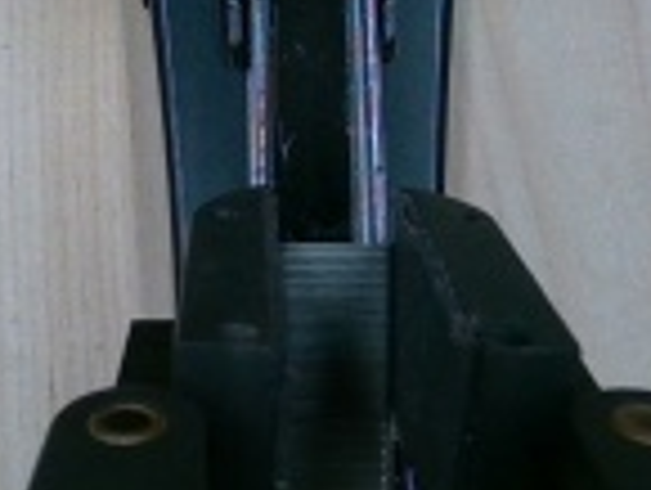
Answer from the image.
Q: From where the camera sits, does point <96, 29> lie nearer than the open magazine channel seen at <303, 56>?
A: No.
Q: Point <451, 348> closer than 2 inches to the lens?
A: No.
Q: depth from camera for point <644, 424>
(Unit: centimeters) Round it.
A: 7 centimeters.
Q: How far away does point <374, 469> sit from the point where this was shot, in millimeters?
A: 106 millimeters.
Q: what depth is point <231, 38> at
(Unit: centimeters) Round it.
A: 15 centimeters.
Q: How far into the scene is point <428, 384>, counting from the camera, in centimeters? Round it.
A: 9 centimeters.
